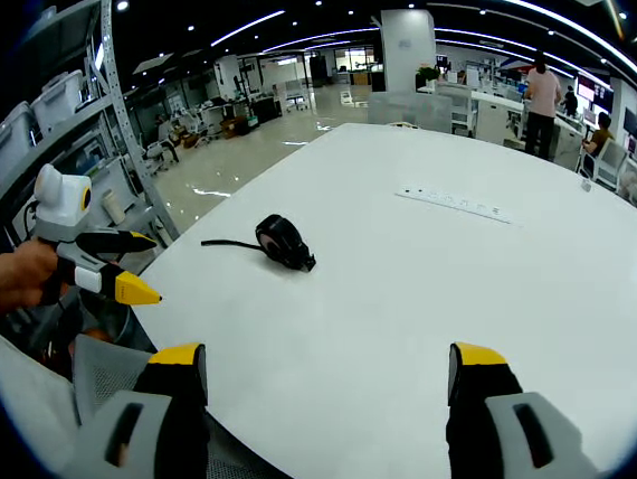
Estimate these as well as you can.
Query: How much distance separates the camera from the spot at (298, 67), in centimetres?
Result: 493.3
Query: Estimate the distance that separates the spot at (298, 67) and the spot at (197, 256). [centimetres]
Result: 630.0
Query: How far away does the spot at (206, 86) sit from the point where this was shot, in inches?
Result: 188.7
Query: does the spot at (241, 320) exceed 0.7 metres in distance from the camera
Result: no
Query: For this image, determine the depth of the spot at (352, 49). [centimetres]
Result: 458.9
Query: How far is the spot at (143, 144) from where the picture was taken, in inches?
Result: 159.8
